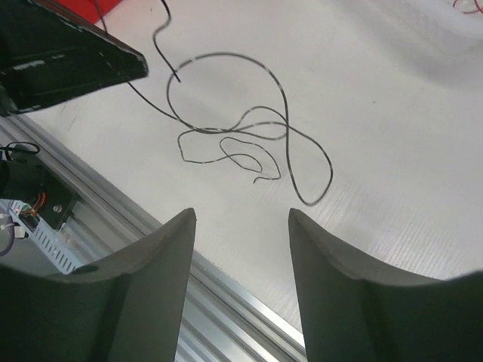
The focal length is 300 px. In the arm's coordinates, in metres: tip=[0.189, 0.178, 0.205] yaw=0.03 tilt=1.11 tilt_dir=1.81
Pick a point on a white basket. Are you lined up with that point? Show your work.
White basket: pixel (455, 32)
Spot straight below the gripper: (308, 231)
Gap right in the image: about 0.131 m
Gap up in the image: about 0.141 m
Image right, in the arm's axes = (cos(yaw), sin(yaw)) = (cos(0.03), sin(0.03)) = (1.000, 0.030)
Image up, in the arm's axes = (-sin(yaw), cos(yaw)) = (-0.030, 1.000)
Move = gap right * image right + gap up * image up = 0.131 * (1.000, 0.030) + 0.141 * (-0.030, 1.000) = (0.127, 0.145) m
Target = tip + move = (0.189, 0.178) + (0.127, 0.145) = (0.316, 0.323) m
Distance to move = sqrt(0.127^2 + 0.145^2) = 0.193 m
Lined up (within 0.02 m)? 0.193 >= 0.02, so no
